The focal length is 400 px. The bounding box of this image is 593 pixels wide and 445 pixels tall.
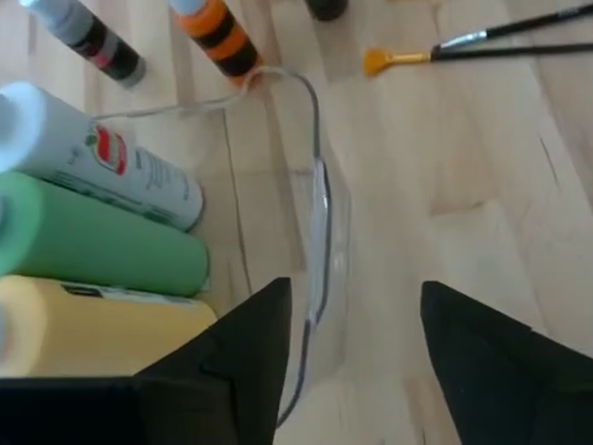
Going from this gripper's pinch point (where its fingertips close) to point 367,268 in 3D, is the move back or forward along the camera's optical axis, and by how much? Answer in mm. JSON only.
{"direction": "forward", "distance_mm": 153}

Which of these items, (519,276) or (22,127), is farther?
(519,276)

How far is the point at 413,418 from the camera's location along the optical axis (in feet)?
0.75

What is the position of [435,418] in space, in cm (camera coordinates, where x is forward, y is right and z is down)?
(22.5, 8.1, 11.3)

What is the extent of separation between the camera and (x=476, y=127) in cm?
25.8

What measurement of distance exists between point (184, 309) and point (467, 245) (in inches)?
7.12

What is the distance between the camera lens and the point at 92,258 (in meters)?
0.21

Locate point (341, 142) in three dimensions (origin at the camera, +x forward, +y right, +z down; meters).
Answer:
(0.291, 0.033, -0.058)

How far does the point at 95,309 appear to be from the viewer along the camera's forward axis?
19.2 centimetres

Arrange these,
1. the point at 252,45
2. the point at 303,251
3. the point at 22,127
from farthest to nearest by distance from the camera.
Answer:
1. the point at 252,45
2. the point at 303,251
3. the point at 22,127

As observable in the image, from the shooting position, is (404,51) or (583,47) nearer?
(583,47)

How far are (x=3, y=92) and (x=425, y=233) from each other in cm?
24.3

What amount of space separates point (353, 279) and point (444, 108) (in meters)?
0.13

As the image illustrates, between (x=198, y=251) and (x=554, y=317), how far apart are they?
230 mm

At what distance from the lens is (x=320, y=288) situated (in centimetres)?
26.9

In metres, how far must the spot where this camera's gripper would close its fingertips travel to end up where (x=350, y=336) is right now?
0.16

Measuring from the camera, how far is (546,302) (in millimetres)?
219

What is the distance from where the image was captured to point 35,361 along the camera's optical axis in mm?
165

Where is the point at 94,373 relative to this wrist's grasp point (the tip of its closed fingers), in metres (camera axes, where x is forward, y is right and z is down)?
(0.078, -0.109, 0.049)

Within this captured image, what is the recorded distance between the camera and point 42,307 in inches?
6.73

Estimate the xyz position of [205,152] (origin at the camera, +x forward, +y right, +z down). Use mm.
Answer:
(332, -73, -57)

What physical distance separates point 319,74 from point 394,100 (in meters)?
0.07

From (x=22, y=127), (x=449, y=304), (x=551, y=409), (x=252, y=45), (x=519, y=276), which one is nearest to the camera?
(x=551, y=409)

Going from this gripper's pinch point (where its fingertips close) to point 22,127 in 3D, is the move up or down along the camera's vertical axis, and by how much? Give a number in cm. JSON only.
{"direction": "up", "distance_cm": 6.4}

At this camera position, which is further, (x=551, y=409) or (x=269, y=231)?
(x=269, y=231)

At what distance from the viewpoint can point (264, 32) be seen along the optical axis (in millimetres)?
343

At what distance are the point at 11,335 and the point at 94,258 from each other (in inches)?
2.03
